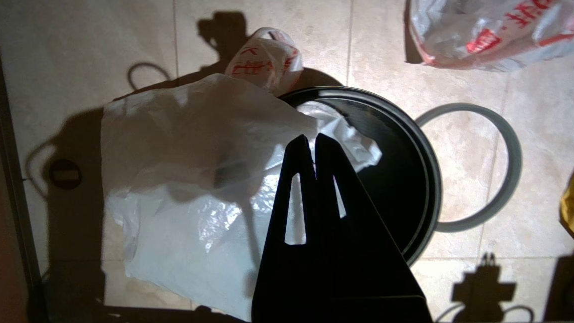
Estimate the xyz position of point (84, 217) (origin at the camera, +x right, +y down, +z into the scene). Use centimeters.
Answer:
(-39.0, 10.8, 62.6)

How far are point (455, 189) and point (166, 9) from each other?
620 mm

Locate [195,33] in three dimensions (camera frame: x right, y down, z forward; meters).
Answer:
(-0.156, -0.218, 0.556)

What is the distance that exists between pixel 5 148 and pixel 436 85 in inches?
30.49

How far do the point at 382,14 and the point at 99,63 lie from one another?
0.494m

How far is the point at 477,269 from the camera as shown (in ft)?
2.212

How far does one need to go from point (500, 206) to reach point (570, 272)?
214 millimetres

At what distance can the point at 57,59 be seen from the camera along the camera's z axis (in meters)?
0.562

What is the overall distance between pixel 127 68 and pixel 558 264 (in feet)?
2.987

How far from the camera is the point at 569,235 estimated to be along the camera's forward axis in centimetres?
65.1

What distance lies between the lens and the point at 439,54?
473 millimetres

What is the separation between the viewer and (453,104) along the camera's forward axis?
23.45 inches

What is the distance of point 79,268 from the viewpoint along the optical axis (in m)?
0.651

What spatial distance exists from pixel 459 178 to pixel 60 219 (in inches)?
30.42

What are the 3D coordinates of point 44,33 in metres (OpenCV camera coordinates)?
(-0.415, -0.219, 0.553)

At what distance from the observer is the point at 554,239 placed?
0.655 m

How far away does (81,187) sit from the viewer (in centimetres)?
61.2

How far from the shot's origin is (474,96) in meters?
0.593
